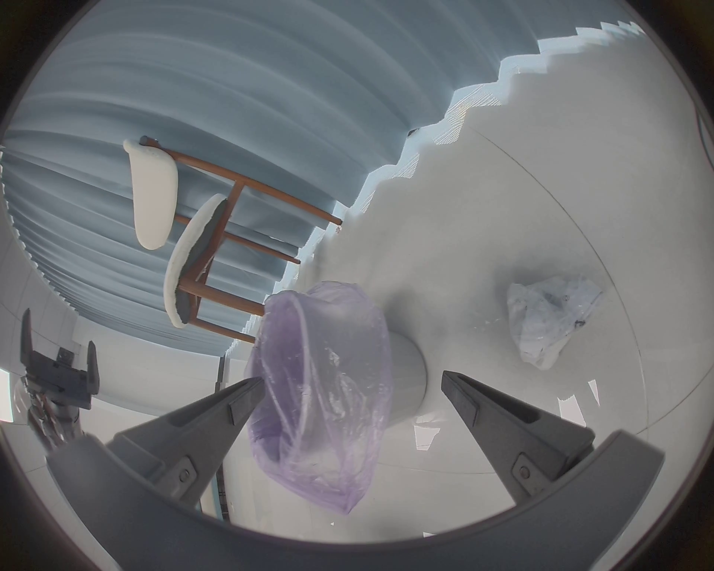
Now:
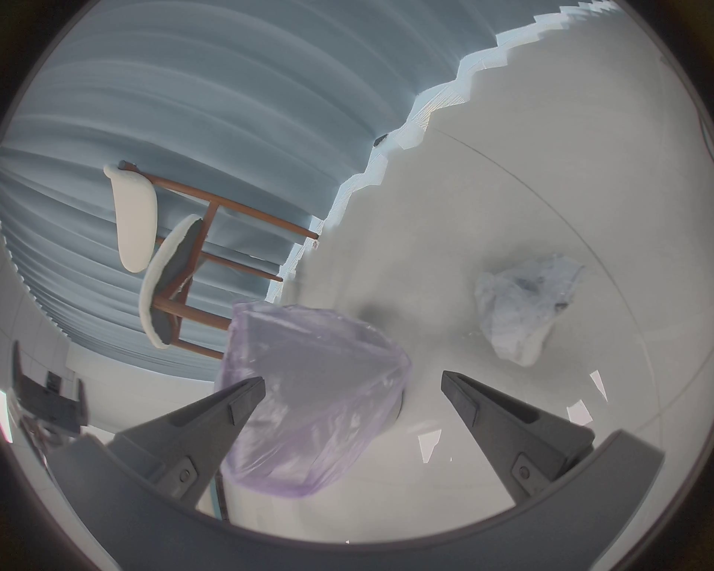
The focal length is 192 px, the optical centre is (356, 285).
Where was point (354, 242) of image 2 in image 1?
[382, 233]
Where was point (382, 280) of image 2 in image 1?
[412, 275]
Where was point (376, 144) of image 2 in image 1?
[409, 136]
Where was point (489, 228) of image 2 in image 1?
[521, 239]
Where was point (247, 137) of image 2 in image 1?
[277, 118]
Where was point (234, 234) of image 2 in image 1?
[256, 215]
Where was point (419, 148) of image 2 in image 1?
[455, 146]
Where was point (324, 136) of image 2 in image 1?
[360, 123]
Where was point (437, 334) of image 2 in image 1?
[464, 333]
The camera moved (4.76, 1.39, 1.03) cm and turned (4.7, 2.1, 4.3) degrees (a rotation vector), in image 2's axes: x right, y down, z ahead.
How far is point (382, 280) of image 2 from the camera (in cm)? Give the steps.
In image 1: (412, 275)
Lens distortion: small
Without the rotation = (412, 275) rotated by (-4.7, -2.1, -4.3) degrees = (404, 287)
Shift in x = 404 - 382 = 22 px
Pixels from centre = 404 - 356 = 48 px
Depth = (focal length × move right - pixels from centre × move ahead) / shift = (192 × 4.76 - 48 × 1.03) / 22 = (913.92 - 49.44) / 22 = 864.48 / 22 = 39.3 cm
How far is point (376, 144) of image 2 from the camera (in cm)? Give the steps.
In image 1: (409, 136)
Lens distortion: too large to triangulate
Estimated depth ≈ 54.2 cm
